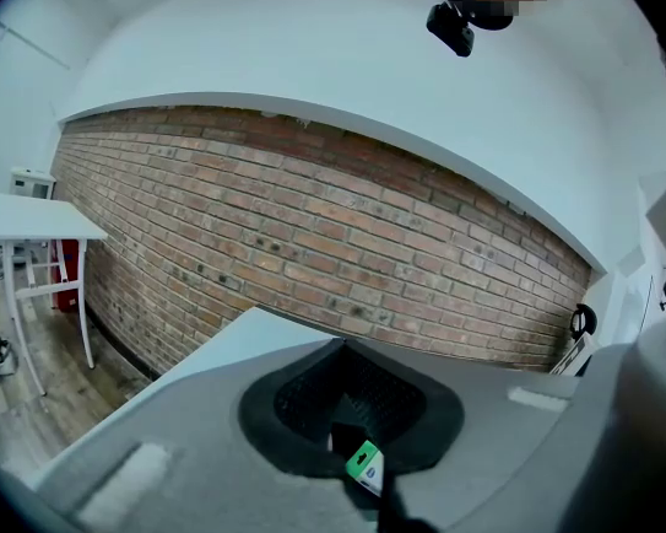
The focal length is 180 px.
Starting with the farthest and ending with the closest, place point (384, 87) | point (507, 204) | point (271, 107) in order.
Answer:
point (507, 204) > point (271, 107) > point (384, 87)

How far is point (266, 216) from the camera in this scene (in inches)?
23.37

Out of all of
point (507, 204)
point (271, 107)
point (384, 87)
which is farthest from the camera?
point (507, 204)

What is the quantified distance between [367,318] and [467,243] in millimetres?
455

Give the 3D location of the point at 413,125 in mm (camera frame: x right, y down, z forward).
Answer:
(230, -397, 413)

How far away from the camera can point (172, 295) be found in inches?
25.28

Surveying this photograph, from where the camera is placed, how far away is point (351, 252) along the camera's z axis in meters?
0.60

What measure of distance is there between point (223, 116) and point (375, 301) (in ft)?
3.07

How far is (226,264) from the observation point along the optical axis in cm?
61.7

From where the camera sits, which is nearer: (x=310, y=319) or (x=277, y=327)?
(x=277, y=327)

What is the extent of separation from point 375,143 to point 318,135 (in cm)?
20.4

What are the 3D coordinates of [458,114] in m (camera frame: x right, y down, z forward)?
(0.393, -0.469, 0.398)

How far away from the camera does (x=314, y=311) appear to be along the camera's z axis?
0.62m

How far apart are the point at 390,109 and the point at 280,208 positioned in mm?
461

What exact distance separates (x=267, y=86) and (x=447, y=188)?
0.69m

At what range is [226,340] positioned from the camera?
381 millimetres

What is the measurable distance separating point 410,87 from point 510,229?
2.162ft

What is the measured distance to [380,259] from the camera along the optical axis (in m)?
0.60

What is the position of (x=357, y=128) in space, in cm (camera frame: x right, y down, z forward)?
(7.4, -42.9, 48.3)

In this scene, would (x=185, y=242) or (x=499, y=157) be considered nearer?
(x=499, y=157)

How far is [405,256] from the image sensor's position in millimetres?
592

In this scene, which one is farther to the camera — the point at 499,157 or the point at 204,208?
the point at 204,208

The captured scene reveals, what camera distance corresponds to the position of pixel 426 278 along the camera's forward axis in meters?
0.60
